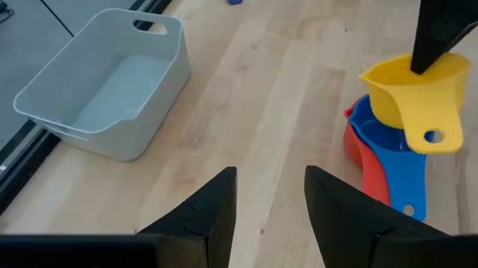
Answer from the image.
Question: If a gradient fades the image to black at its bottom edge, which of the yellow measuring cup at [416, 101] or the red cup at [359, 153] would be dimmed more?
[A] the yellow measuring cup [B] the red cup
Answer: [B]

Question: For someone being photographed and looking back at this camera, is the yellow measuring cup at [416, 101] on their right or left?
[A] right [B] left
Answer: [B]

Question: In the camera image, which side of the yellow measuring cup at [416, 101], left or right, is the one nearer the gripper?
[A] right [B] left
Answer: [B]

